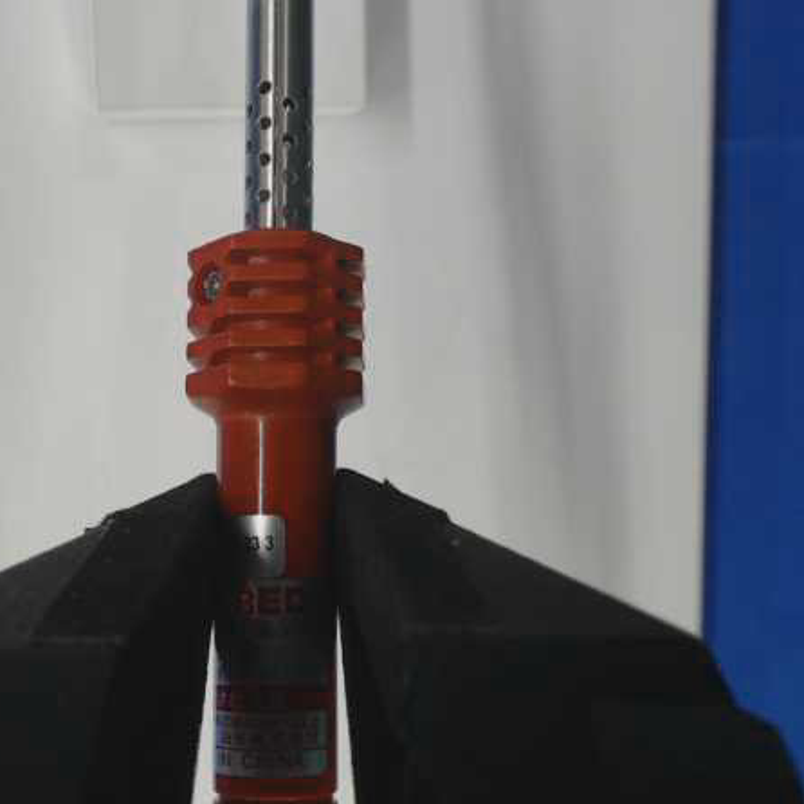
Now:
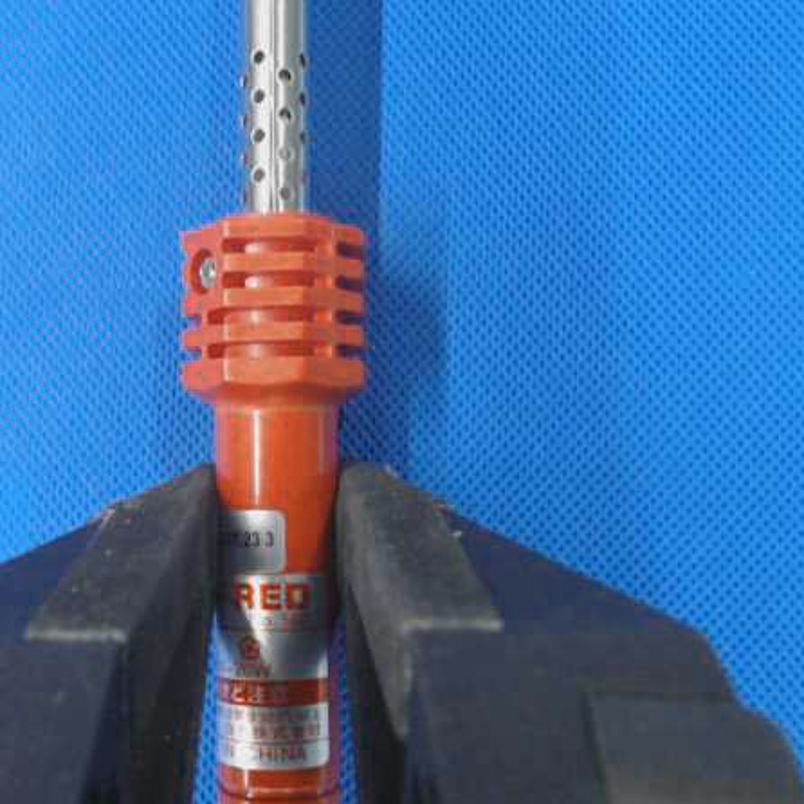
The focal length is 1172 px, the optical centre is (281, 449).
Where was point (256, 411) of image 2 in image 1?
moved
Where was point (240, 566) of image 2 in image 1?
moved
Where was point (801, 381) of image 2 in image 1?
out of view
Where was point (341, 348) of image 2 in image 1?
moved
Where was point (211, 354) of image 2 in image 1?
moved
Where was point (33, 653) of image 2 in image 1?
on the gripper
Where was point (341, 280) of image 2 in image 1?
moved
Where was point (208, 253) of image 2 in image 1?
moved
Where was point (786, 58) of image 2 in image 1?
out of view
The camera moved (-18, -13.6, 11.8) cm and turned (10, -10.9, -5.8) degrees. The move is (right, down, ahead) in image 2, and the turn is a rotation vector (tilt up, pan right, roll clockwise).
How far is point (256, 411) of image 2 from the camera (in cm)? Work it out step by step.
Same point in image 1: it moved, so can't triangulate
Depth ≈ 15.0 cm
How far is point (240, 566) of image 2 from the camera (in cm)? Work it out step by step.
Same point in image 1: it moved, so can't triangulate
Depth ≈ 15.0 cm
